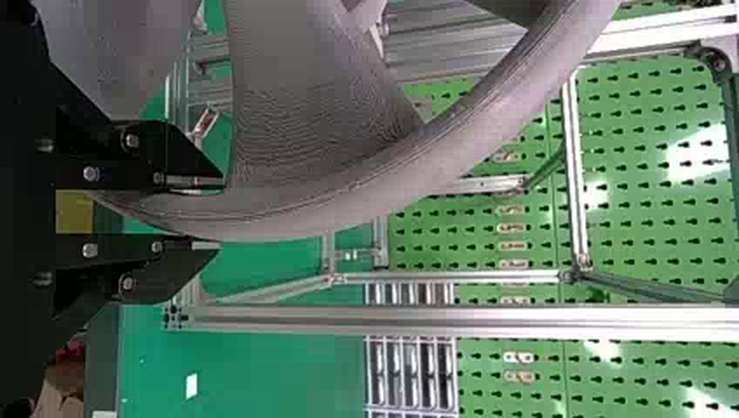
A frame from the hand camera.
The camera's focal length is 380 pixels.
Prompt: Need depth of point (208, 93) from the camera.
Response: 0.321 metres.

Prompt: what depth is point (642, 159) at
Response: 0.984 metres.

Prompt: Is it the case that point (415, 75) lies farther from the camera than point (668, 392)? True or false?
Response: False.

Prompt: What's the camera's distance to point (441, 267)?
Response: 1.078 metres.

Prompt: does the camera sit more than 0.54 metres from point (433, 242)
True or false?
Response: True.

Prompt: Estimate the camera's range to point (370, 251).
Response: 1.017 metres.

